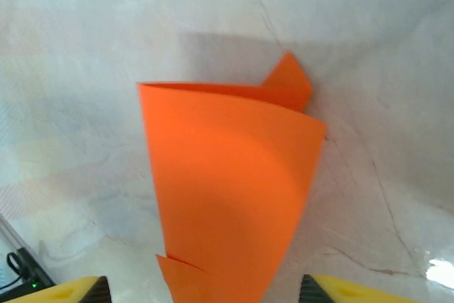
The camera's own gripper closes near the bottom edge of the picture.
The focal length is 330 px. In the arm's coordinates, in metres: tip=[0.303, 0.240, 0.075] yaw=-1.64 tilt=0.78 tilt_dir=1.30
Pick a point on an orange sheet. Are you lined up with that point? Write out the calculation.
Orange sheet: pixel (234, 148)
Going straight down, the gripper lands at: (314, 214)
Gap right in the image ≈ -0.025 m
Gap up in the image ≈ 0.028 m
Image right, in the arm's axes = (cos(yaw), sin(yaw)) = (cos(-1.64), sin(-1.64)) = (-0.069, -0.998)
Image up, in the arm's axes = (-sin(yaw), cos(yaw)) = (0.998, -0.069)
Move = gap right · image right + gap up · image up = -0.025 · (-0.069, -0.998) + 0.028 · (0.998, -0.069) = (0.030, 0.023) m
Goal = tip + move = (0.303, 0.240) + (0.030, 0.023) = (0.333, 0.263) m
Length of the move = √(0.030² + 0.023²) = 0.038 m
Lined up (within 0.02 m)? 0.038 ≥ 0.02, so no
